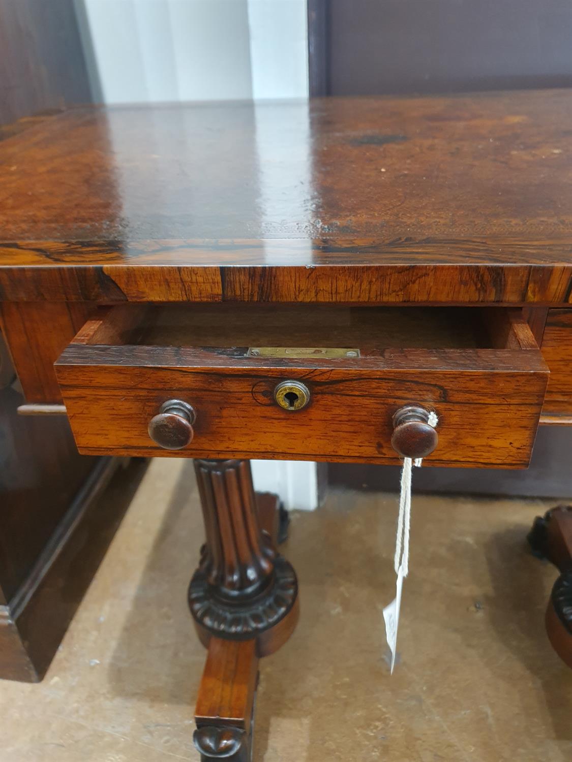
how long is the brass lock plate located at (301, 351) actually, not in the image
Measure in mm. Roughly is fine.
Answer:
73 millimetres
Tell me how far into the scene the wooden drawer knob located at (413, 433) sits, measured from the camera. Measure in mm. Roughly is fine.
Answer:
488 millimetres
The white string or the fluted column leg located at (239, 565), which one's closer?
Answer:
The white string
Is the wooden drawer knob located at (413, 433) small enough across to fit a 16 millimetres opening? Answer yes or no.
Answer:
No
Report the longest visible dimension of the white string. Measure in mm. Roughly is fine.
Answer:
118 millimetres
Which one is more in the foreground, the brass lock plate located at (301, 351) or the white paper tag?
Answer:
The brass lock plate
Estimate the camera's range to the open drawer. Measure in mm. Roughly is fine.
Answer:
493 millimetres
